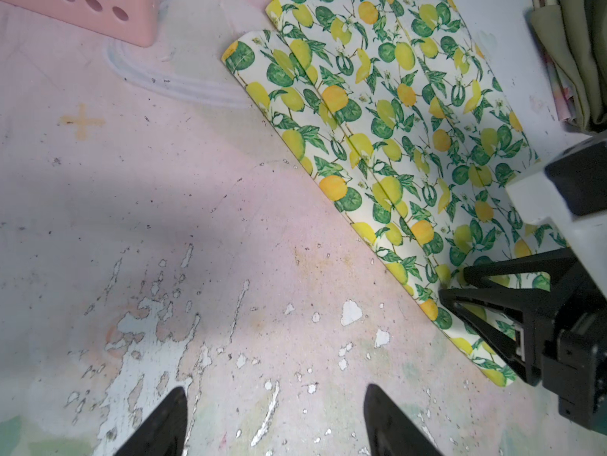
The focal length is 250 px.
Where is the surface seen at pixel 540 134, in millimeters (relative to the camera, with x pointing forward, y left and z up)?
(396, -316, 116)

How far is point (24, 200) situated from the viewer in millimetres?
134

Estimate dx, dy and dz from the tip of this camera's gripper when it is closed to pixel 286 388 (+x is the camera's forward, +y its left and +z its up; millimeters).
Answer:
(90, 2, -52)

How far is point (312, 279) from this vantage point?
8.08 inches

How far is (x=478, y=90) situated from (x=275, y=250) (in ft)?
0.97

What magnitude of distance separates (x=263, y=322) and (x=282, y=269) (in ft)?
0.13

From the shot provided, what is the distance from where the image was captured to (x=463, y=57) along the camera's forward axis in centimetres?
32.0

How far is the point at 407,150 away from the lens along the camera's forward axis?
0.27 m

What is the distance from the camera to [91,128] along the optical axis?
157mm

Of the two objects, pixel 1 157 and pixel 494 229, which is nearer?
pixel 1 157

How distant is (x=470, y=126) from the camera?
0.31m

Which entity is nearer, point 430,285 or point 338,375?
point 338,375

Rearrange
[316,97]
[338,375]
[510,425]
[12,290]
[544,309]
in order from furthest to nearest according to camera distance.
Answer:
[510,425] → [316,97] → [338,375] → [544,309] → [12,290]

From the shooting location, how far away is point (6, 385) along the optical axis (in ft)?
0.37

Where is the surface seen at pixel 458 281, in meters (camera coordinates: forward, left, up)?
(0.255, -0.143, -0.048)

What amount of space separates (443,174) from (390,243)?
98mm

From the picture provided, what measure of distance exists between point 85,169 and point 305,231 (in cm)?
15.8

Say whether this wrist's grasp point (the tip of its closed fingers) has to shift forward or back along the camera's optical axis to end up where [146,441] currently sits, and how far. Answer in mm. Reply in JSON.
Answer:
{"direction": "back", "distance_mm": 30}

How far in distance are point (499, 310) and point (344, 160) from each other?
15.3 centimetres

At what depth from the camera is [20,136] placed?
0.455ft

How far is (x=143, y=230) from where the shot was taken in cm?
15.8

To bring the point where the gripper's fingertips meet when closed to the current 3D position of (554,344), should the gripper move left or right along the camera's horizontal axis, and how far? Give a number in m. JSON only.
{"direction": "right", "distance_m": 0.152}

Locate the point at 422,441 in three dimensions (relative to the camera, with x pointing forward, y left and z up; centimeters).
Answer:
(6.6, -3.0, -5.1)

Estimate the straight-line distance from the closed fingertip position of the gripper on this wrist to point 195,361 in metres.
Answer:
0.09

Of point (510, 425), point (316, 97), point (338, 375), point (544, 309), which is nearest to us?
point (544, 309)

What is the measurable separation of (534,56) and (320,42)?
36.8cm

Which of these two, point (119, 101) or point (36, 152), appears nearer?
point (36, 152)
